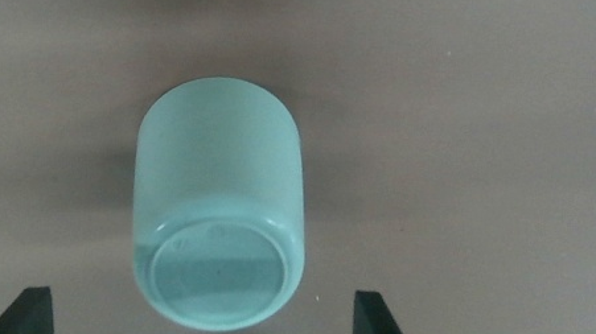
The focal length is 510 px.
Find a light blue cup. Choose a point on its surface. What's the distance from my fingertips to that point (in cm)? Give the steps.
Where the fingertips would meet: pixel (208, 302), depth: about 16.4 cm
Light blue cup: pixel (217, 181), depth: about 16.6 cm
Ahead = object depth - fingertip depth = 16.6 - 16.4 = 0.2 cm
Right of the fingertips: about 0.3 cm
Down from the fingertips: about -3.9 cm
Total distance = sqrt(ahead^2 + right^2 + down^2) = sqrt(0.2^2 + 0.3^2 + (-3.9)^2) = 3.9 cm
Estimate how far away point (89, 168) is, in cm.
24.0
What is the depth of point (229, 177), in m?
0.168
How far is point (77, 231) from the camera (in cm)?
25.4
